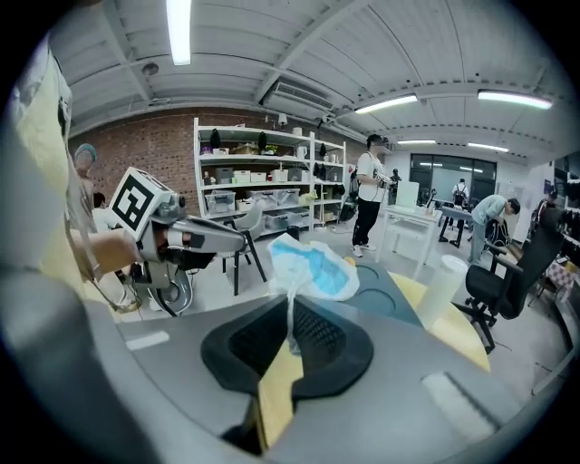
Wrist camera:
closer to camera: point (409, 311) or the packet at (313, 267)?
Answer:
packet at (313, 267)
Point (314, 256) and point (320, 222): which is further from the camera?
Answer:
point (320, 222)
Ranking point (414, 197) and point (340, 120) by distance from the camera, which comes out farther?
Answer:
point (340, 120)
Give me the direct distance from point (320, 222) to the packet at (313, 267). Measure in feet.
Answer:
9.7
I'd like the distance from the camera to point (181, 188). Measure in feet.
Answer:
6.7
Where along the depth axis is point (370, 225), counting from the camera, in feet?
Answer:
6.0
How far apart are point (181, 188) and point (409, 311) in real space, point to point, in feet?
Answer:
10.0
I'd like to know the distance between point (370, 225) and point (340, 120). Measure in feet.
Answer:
10.8
